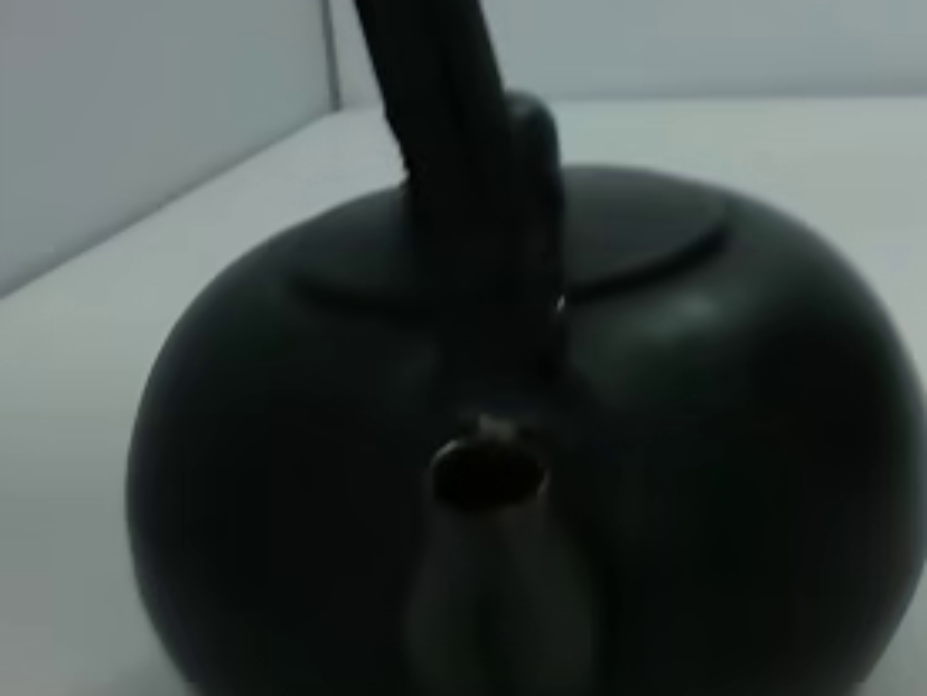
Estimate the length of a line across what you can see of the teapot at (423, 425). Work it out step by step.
Real size ≈ 11.6 cm
Edge pixels: (174, 664), (682, 178)
Apparent size = √((682 − 174)² + (664 − 178)²) = 703 px
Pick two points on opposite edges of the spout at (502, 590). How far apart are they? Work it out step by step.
Real size ≈ 2.5 cm
Edge pixels: (414, 590), (592, 590)
Apparent size = 592 − 414 = 178 px
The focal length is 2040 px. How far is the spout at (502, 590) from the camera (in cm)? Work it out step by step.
Distance from the camera = focal length × real size ÷ apparent size = 2040 × 2.5 ÷ 178 = 28.7 cm
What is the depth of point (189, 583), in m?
0.321
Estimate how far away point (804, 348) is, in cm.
31.1
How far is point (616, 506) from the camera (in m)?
0.291
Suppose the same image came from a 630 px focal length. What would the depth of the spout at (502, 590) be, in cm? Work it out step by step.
Distance from the camera = focal length × real size ÷ apparent size = 630 × 2.5 ÷ 178 = 8.8 cm
